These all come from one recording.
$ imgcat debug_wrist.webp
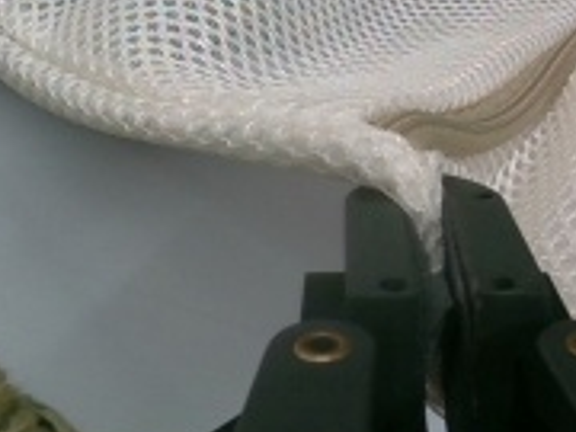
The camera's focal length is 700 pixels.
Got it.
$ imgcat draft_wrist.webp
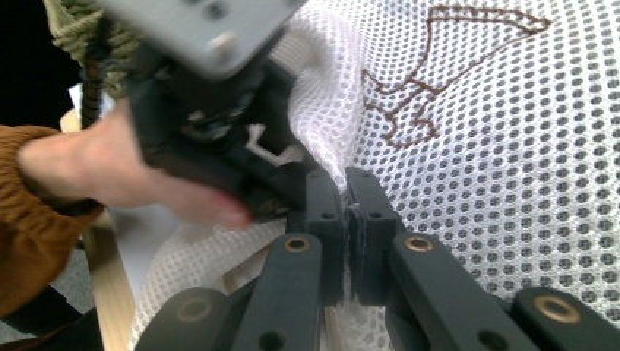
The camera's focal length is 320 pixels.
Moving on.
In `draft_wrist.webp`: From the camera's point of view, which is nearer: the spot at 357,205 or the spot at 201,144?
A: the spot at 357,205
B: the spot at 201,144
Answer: A
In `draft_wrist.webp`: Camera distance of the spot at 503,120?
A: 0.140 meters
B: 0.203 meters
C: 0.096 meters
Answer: A
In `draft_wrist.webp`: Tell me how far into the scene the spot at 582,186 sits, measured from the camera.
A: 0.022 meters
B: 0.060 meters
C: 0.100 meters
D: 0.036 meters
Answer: C
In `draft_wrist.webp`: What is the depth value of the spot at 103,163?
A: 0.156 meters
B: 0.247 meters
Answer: A
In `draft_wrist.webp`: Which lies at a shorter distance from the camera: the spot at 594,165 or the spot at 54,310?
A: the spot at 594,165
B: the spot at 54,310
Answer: A
